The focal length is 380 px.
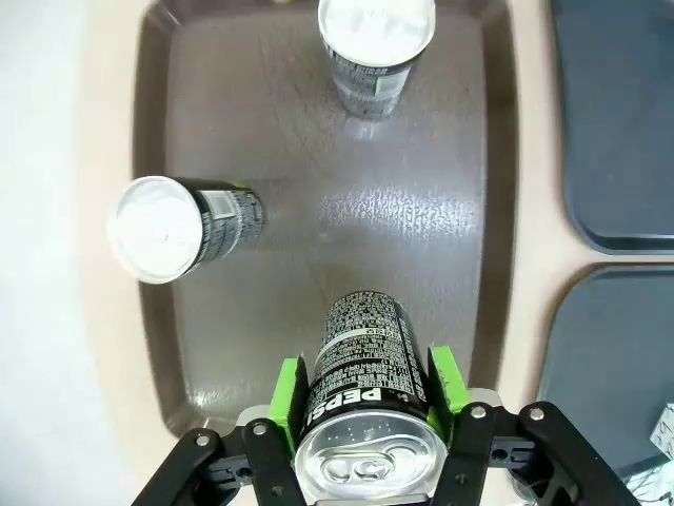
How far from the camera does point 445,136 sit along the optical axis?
10.37 inches

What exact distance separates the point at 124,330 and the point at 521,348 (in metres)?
0.361

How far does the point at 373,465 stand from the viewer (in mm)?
99

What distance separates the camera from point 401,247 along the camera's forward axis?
284 mm

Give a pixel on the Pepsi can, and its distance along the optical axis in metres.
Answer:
(363, 369), 0.117 metres

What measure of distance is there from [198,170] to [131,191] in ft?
0.390

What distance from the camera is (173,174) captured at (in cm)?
27.5

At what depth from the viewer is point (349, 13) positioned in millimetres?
141

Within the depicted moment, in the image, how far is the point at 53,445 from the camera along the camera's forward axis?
1.181ft

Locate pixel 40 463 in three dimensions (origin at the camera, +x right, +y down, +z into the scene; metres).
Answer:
(-0.443, 0.278, 0.373)

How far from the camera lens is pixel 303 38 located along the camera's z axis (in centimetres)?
24.8

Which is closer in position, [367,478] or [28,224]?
[367,478]

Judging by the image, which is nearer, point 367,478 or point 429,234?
point 367,478

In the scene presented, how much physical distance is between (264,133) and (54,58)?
251 mm

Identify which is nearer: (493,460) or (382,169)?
(493,460)

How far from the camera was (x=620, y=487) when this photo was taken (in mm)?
61

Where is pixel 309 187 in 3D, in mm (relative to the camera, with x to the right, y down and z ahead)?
(-26, -63, 276)

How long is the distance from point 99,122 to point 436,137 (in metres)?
0.285
